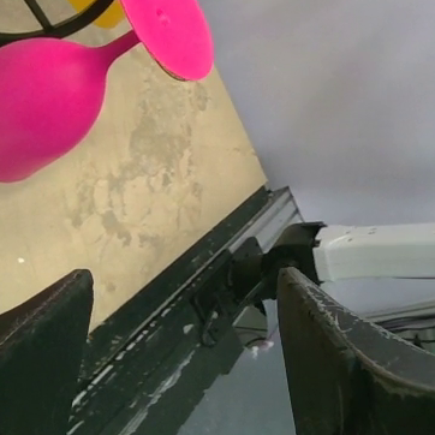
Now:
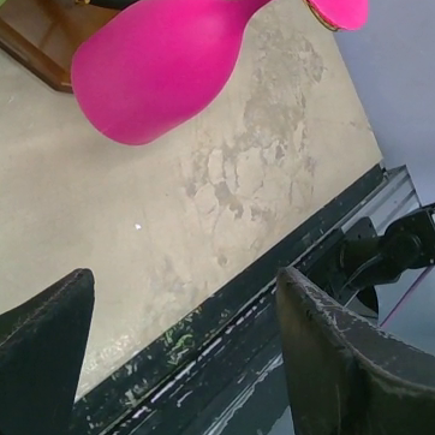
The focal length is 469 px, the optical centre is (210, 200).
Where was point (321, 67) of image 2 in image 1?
[205, 97]
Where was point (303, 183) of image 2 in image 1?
[190, 208]
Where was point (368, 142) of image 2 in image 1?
[253, 166]
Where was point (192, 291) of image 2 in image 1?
hidden
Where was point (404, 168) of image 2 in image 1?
[287, 189]
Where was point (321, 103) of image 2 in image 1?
[206, 131]
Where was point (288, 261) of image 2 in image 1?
[179, 284]
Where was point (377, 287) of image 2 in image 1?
[265, 302]
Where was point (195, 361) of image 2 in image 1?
[85, 390]
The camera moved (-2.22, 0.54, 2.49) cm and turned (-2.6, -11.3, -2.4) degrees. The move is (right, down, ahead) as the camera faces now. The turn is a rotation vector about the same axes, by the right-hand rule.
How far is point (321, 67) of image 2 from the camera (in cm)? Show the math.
Same point in image 1: (205, 97)
Lens distortion: small
Without the rotation = (205, 97) rotated by (2.6, 11.3, 2.4) degrees = (304, 74)
Disparity in x = 304 - 321 = -17 px
Pixels from centre = 304 - 210 = 94 px
Depth = (focal length * move right - pixels from centre * move ahead) / disparity = (469 * (-2.22) - 94 * 2.49) / (-17) = (-1041.18 - 234.06) / (-17) = -1275.24 / (-17) = 75.0 cm
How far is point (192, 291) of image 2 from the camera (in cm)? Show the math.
Same point in image 1: hidden, so can't triangulate
Estimated depth ~ 46.1 cm
